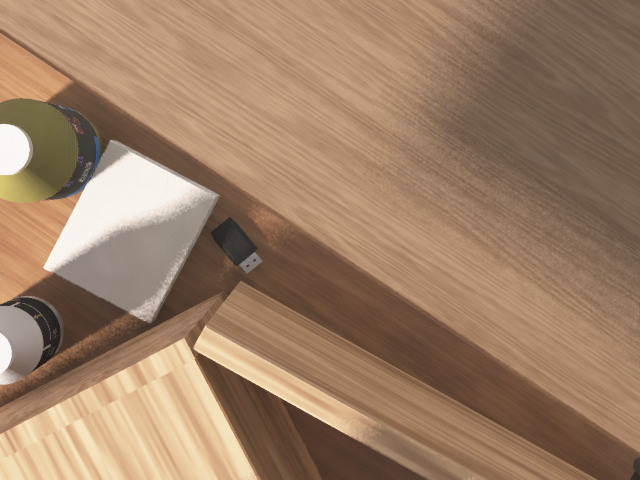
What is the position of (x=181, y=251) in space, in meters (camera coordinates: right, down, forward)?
(-0.094, 0.008, 1.231)

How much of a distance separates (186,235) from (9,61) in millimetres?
178

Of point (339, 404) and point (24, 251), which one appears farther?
point (24, 251)

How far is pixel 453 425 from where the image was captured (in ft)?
3.584

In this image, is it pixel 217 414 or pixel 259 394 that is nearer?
pixel 217 414

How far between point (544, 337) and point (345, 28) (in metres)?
0.421

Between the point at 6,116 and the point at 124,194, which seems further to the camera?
the point at 124,194

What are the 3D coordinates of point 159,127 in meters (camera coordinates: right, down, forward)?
(-0.184, -0.129, 2.065)

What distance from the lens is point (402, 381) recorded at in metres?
1.190

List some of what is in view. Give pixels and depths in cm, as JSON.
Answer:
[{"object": "plug", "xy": [236, 245], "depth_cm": 125.8}]

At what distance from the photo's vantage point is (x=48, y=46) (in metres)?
2.062

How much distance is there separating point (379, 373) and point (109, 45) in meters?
0.995

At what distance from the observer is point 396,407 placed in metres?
1.018

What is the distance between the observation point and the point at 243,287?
122.7 cm

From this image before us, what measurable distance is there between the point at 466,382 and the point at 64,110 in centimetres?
34.0

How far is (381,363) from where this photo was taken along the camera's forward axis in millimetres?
1235

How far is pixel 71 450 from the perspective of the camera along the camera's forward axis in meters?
0.913

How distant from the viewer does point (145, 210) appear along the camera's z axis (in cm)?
123.0
